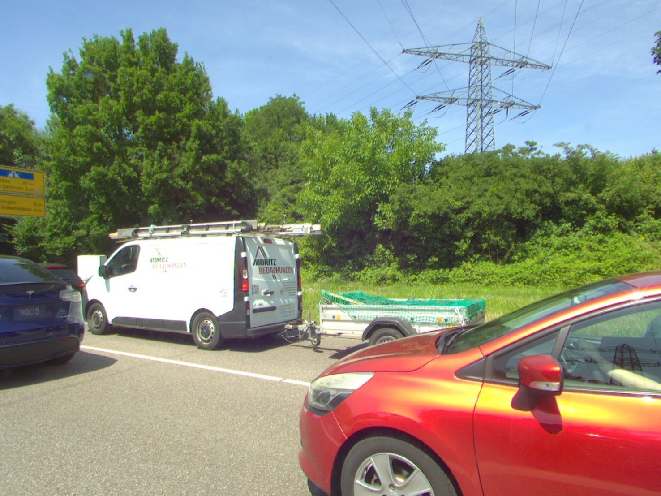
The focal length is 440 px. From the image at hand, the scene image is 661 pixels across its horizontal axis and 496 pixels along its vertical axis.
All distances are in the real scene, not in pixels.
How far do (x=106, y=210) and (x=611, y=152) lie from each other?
24812 mm

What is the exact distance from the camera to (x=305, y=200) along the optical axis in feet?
64.9

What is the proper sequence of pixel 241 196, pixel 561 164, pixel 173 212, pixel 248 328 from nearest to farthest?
pixel 248 328 → pixel 561 164 → pixel 173 212 → pixel 241 196

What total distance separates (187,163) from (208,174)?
53.0 inches

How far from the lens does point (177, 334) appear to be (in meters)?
8.86

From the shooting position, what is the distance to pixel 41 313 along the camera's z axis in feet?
17.4

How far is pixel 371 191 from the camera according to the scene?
20.6m

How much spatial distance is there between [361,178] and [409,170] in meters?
2.01

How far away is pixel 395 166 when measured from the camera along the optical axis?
19818 millimetres

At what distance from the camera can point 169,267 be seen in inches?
311

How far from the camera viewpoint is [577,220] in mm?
18487

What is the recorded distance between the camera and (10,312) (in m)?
5.02

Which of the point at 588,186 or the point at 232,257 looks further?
the point at 588,186

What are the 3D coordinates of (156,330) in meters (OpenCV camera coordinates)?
(-3.31, 1.50, 8.14)

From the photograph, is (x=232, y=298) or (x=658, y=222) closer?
(x=232, y=298)

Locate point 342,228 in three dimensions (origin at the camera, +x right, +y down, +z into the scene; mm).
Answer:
(538, -846, 19770)

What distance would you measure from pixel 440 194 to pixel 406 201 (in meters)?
1.50

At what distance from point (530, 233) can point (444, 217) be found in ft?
12.6

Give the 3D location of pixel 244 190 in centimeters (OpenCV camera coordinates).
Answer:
(-514, -330, 2604)

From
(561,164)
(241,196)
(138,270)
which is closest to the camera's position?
(138,270)

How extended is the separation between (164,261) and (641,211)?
18333 millimetres

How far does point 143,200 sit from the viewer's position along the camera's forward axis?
24.5 metres

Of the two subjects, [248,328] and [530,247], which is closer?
[248,328]
